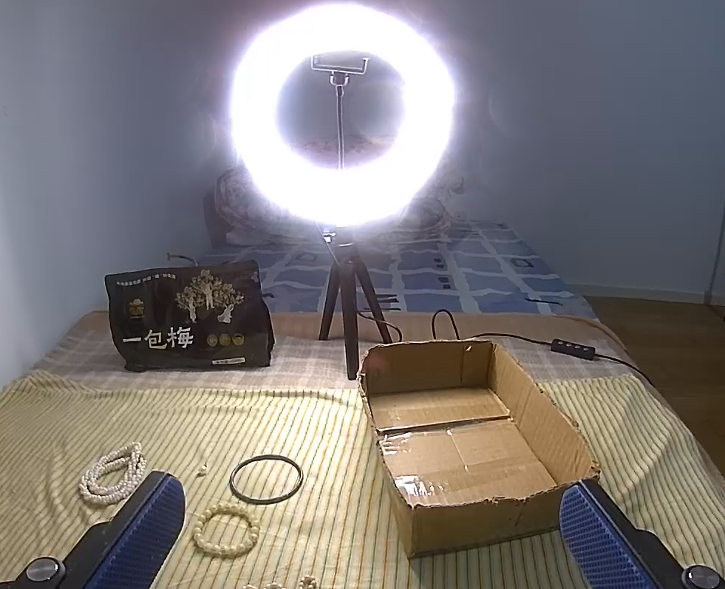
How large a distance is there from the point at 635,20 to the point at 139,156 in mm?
1937

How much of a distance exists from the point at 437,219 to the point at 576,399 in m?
0.914

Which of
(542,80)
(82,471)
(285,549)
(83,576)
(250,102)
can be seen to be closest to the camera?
(83,576)

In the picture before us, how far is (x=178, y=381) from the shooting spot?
1.901ft

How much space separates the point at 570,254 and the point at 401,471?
1.698 m

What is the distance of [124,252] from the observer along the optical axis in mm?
928

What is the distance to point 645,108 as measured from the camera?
61.35 inches

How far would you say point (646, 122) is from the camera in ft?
5.184

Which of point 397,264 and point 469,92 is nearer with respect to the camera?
point 397,264

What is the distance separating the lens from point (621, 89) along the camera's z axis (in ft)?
5.078

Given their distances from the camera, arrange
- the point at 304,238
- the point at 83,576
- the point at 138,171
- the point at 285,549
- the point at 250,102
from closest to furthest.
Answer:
the point at 83,576 → the point at 285,549 → the point at 250,102 → the point at 138,171 → the point at 304,238

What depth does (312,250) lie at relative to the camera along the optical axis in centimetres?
129.5

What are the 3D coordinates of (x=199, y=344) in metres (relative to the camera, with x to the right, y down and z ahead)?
(-0.228, 0.066, 0.608)

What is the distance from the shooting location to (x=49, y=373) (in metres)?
0.568

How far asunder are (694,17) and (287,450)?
2.323 meters

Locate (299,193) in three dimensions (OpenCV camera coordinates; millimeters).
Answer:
(-80, -130, 571)

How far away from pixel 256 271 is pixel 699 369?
4.775ft

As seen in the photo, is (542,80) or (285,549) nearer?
(285,549)

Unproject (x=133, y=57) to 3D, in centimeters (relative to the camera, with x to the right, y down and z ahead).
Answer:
(-53.8, -57.8, 87.6)

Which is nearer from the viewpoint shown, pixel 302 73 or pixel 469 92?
pixel 302 73

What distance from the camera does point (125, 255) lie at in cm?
93.3

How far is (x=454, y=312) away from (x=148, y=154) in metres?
0.818

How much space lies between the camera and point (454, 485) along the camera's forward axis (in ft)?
1.249
